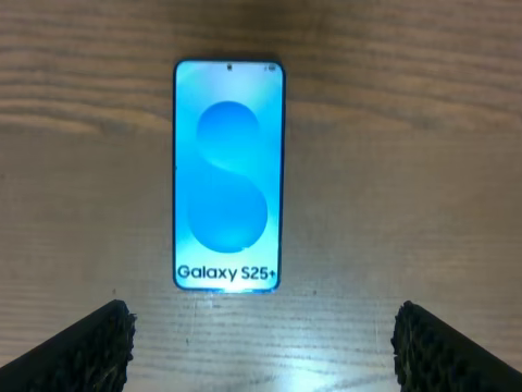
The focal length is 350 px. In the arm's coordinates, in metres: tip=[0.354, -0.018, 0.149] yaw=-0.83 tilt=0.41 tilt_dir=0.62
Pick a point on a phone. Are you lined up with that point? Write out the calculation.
Phone: at (228, 102)
Spot straight below the gripper: (254, 235)
Error right in the picture ≈ -0.017 m
Error up in the picture ≈ 0.089 m
Picture right, in the arm's axes = (cos(yaw), sin(yaw)) = (cos(-0.83), sin(-0.83)) = (0.675, -0.738)
Picture up, in the arm's axes = (-sin(yaw), cos(yaw)) = (0.738, 0.675)
Move = error right · picture right + error up · picture up = -0.017 · (0.675, -0.738) + 0.089 · (0.738, 0.675) = (0.054, 0.073) m
Target = tip + move = (0.354, -0.018) + (0.054, 0.073) = (0.408, 0.055) m
Length of the move = √(0.054² + 0.073²) = 0.091 m
Lined up (within 0.02 m)? 0.091 ≥ 0.02, so no
